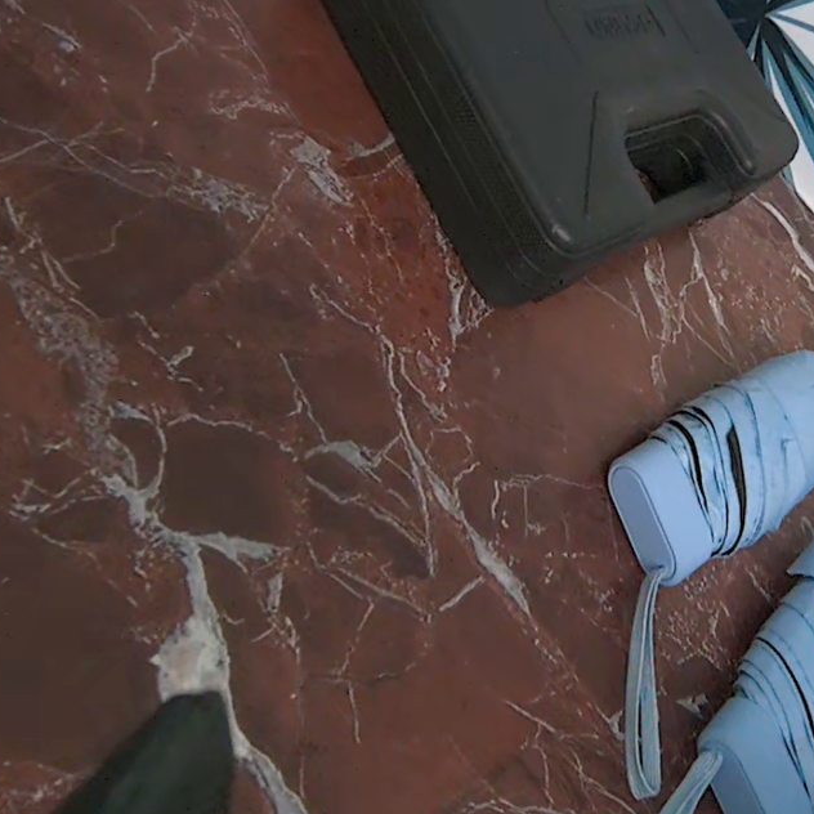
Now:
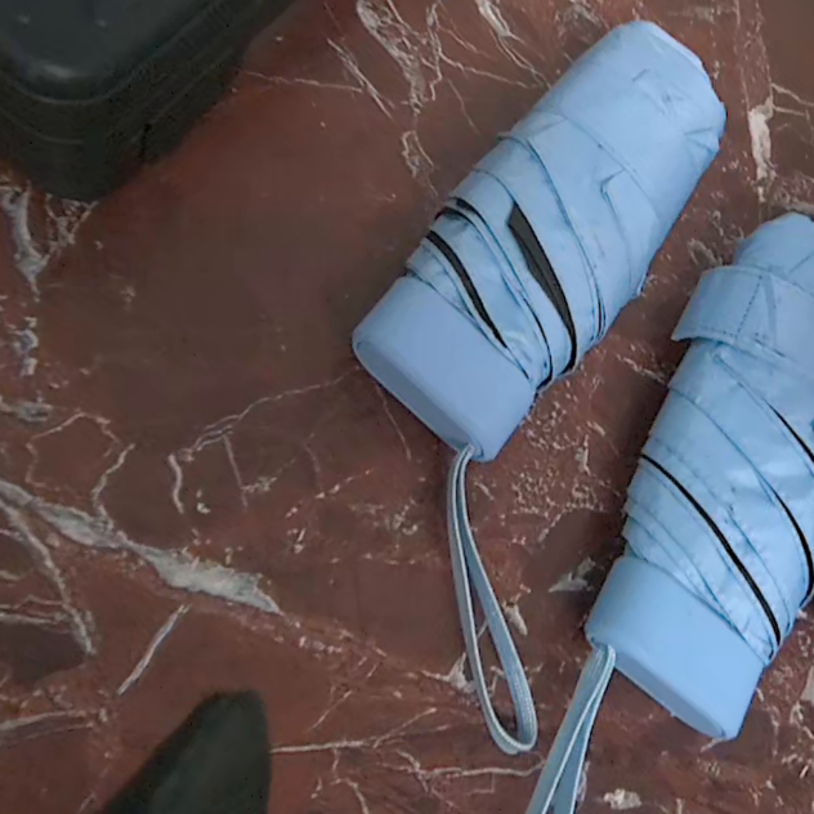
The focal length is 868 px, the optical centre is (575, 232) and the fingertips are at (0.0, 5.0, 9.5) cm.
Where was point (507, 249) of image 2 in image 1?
[722, 452]
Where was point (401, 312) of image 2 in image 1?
[652, 459]
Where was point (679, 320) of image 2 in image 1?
[793, 562]
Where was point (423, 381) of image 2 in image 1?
[655, 508]
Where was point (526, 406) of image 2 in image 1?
[700, 563]
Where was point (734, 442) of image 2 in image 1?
out of view
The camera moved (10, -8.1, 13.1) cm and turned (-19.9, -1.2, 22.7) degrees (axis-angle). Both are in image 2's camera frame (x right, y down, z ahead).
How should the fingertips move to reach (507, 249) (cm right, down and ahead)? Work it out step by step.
Match in image 1: (722, 452)
Lens distortion: small
Without the rotation = (722, 452) rotated by (19.9, 1.2, -22.7) degrees = (752, 77)
Shift in x = 752 − 507 = 245 px
Pixels from centre = 752 − 575 = 177 px
Depth = (focal length × move right − pixels from centre × move ahead) / shift = (868 × 10 − 177 × 13.1) / 245 = (8680 − 2318.7) / 245 = 6361.3 / 245 = 26.0 cm
Right of the camera = (x − centre x) × depth / focal length = (507 − 575) × 26.0 / 868 = -2.0 cm
Down from the camera = (y − centre y) × depth / focal length = (249 − 232) × 26.0 / 868 = 0.5 cm
Offset = (right, down, depth) − fingertips = (-2.0, 0.5, 26.0) − (0.0, 5.0, 9.5) = (-2.0, -4.5, 16.5) cm
Between the fingers? no
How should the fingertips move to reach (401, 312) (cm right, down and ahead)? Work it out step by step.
Match in image 1: (652, 459)
Lens distortion: small
Without the rotation = (652, 459) rotated by (19.9, 1.2, -22.7) degrees = (690, 110)
Shift in x = 690 − 401 = 289 px
Pixels from centre = 690 − 575 = 115 px
Depth = (focal length × move right − pixels from centre × move ahead) / shift = (868 × 10 − 115 × 13.1) / 289 = (8680 − 1506.5) / 289 = 7173.5 / 289 = 24.8 cm
Right of the camera ≈ -5.0 cm
Down from the camera ≈ 2.1 cm
Offset = (right, down, depth) − fingertips = (-5.0, 2.1, 24.8) − (0.0, 5.0, 9.5) = (-5.0, -2.9, 15.3) cm
Between the fingers? no
